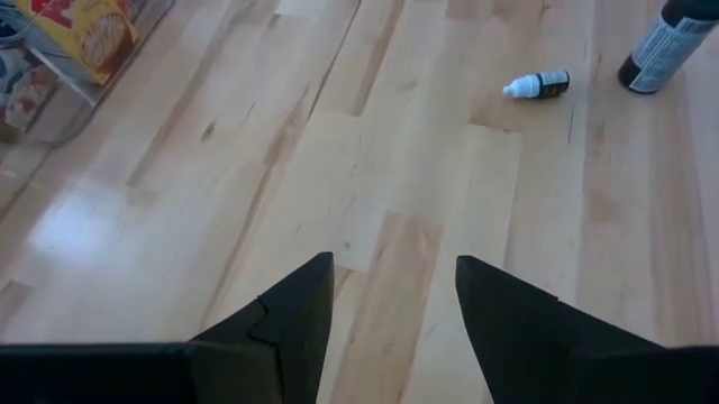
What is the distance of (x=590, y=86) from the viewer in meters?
0.297

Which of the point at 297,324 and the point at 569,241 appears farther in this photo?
the point at 569,241

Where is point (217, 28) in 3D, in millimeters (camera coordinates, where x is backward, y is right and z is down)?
(-378, -153, -186)

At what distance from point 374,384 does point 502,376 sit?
161 mm

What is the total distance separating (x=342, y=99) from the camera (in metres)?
0.320

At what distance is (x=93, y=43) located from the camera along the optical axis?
1.093ft

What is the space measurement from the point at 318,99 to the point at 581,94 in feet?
0.722

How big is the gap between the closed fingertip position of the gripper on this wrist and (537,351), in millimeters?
49

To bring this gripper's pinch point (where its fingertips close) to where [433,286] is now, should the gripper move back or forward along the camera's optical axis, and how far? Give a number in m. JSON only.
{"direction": "forward", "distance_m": 0.133}

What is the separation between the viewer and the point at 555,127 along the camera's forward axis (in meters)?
0.285

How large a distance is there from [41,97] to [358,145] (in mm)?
313

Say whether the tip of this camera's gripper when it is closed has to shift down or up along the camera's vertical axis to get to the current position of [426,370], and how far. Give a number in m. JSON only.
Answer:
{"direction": "down", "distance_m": 0.082}

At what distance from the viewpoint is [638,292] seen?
0.227 m

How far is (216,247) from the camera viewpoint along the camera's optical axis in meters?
0.271

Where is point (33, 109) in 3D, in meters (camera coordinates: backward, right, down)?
(-0.338, -0.310, -0.091)

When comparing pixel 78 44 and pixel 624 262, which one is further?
pixel 78 44

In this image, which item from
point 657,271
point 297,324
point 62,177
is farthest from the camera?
point 62,177

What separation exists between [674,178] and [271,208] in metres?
0.294

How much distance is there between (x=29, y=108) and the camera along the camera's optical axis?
0.335 m

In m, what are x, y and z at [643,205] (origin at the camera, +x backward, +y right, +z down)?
(-0.250, 0.195, 0.000)

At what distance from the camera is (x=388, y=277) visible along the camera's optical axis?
0.813 ft

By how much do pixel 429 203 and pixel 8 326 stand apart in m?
0.318

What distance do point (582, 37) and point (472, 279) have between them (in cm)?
33.1

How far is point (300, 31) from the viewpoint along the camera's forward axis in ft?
1.190

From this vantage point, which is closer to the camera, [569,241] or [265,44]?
[569,241]

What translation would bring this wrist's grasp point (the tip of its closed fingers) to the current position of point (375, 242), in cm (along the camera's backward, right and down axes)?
(-15.0, -0.1, 0.8)

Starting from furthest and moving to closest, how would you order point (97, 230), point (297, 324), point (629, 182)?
point (97, 230) > point (629, 182) > point (297, 324)
